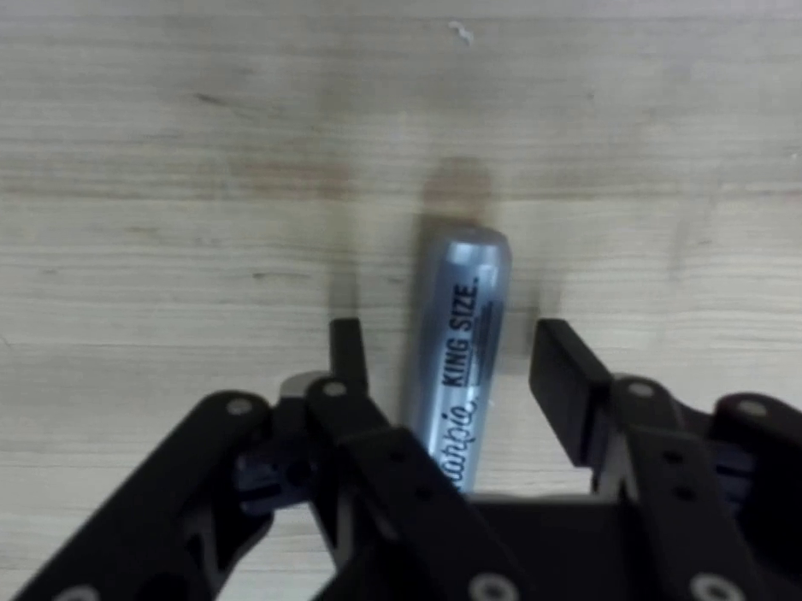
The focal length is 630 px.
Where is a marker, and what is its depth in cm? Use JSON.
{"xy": [468, 257], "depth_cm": 14.6}
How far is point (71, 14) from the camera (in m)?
0.14
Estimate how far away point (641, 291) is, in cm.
16.9
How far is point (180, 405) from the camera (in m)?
0.18
